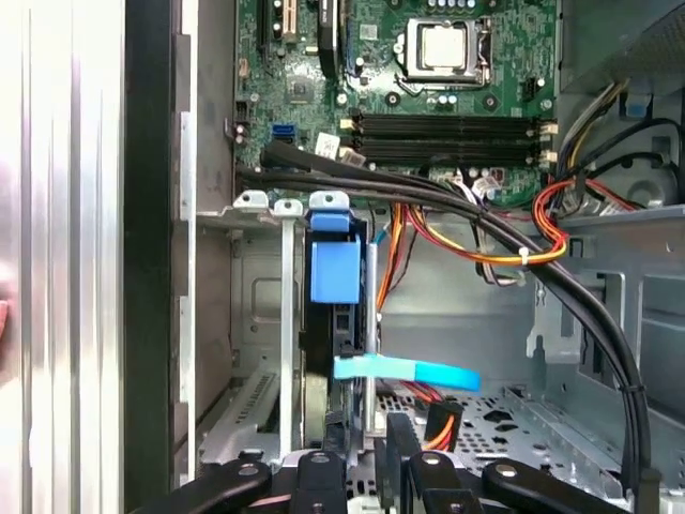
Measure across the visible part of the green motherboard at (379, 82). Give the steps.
True span ~ 24.5 cm
Endpoints: (237, 82), (553, 82)
Apparent span = 553 - 237 = 316 px
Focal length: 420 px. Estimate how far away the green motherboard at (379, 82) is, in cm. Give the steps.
Distance from the camera = focal length * true span / apparent span = 420 * 24.5 / 316 = 32.6 cm
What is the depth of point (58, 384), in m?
0.35
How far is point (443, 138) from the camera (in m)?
0.32
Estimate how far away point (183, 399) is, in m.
0.18
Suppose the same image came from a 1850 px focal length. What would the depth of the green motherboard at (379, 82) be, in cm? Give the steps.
Distance from the camera = focal length * true span / apparent span = 1850 * 24.5 / 316 = 143.4 cm
